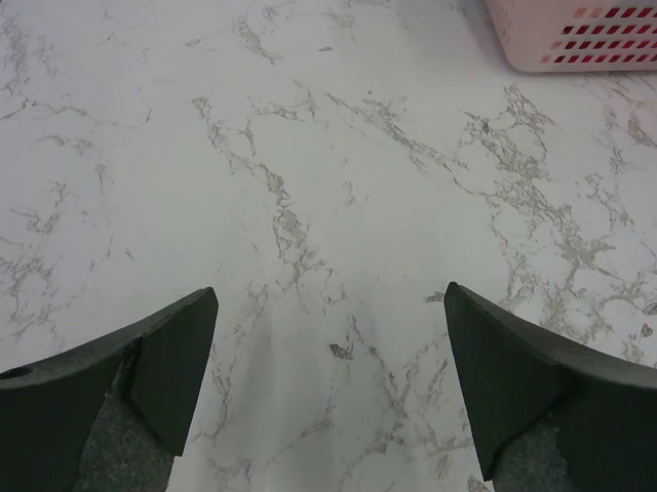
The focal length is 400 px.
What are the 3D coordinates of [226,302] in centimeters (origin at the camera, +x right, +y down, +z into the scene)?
(-5.9, 3.0, 22.0)

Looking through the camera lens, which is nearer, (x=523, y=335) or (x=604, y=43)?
(x=523, y=335)

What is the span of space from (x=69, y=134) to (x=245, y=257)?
0.17 metres

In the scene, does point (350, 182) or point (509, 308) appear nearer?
point (509, 308)

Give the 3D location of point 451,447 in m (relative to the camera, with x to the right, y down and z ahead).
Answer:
(0.055, 0.093, 0.186)

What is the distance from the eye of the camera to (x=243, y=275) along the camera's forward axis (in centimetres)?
22.9

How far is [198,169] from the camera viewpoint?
0.872 ft

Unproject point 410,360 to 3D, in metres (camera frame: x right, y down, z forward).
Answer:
(0.039, 0.058, 0.206)

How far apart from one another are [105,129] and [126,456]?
0.26 metres

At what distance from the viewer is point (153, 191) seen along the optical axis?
10.13 inches

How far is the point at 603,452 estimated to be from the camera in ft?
0.21

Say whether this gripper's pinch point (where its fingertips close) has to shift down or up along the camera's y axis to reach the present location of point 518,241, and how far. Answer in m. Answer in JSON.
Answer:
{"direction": "up", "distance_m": 0.022}

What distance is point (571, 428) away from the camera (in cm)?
7.2

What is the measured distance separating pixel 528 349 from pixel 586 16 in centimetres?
26.6

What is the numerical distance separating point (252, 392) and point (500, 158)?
21.7 centimetres

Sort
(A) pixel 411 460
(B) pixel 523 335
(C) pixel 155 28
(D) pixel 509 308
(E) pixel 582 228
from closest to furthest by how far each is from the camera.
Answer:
(B) pixel 523 335, (A) pixel 411 460, (D) pixel 509 308, (E) pixel 582 228, (C) pixel 155 28

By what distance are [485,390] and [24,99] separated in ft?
1.19

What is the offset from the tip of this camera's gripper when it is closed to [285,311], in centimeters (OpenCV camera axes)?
(-2.4, 1.6, 6.9)

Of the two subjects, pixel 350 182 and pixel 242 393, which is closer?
pixel 242 393

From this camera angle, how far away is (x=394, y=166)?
26.9cm

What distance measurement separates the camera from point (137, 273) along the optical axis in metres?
0.23

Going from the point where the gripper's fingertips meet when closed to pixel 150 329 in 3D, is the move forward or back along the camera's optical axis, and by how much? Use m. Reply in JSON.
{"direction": "back", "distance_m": 0.047}

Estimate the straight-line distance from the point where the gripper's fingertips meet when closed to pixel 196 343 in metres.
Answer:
0.05

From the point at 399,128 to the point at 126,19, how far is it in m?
0.26

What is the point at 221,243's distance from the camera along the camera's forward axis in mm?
239

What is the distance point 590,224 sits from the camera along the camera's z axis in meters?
0.25

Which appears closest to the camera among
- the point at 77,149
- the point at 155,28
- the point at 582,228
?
the point at 582,228
